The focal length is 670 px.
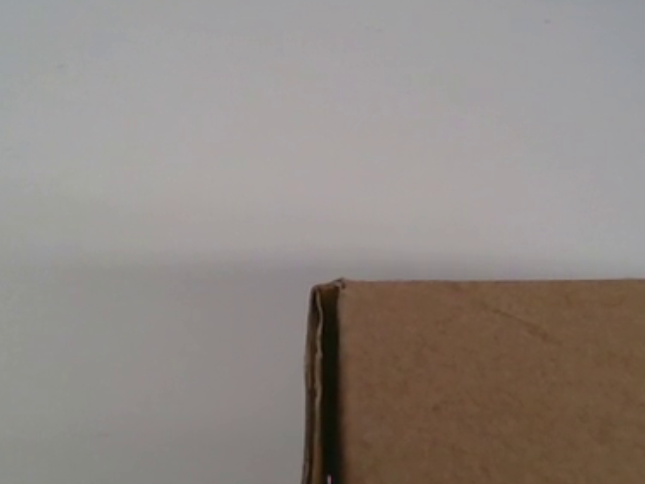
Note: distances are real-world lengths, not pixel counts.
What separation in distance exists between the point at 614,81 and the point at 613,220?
13.1cm

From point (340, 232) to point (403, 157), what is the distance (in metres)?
0.068

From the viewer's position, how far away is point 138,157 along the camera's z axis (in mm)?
320

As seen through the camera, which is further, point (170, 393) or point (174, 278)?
point (174, 278)

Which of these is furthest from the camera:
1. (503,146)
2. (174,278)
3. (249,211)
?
(503,146)

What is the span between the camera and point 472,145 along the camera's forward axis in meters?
0.374

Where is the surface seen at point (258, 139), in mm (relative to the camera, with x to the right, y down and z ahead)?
(-32, -50, 343)

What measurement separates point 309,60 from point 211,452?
0.787 ft

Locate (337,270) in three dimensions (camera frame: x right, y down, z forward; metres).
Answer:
(0.006, 0.013, 0.298)

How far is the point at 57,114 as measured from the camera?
0.327m

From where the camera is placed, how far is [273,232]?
30.6 cm

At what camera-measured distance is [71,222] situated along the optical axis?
0.943ft

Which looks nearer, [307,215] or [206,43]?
[307,215]

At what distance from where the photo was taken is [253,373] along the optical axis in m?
0.258

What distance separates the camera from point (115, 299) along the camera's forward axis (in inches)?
10.51

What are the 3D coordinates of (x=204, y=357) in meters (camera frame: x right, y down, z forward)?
(-0.045, 0.045, 0.258)

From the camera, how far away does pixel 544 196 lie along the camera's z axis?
358mm

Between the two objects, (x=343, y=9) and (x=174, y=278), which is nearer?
(x=174, y=278)

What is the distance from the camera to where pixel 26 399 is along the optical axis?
23.3cm

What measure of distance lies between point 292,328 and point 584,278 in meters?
0.149

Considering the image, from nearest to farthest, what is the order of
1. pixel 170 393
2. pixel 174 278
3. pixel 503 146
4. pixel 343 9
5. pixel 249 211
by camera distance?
pixel 170 393
pixel 174 278
pixel 249 211
pixel 503 146
pixel 343 9

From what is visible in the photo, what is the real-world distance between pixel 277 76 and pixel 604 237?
19.4 cm

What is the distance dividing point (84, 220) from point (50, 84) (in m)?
0.090
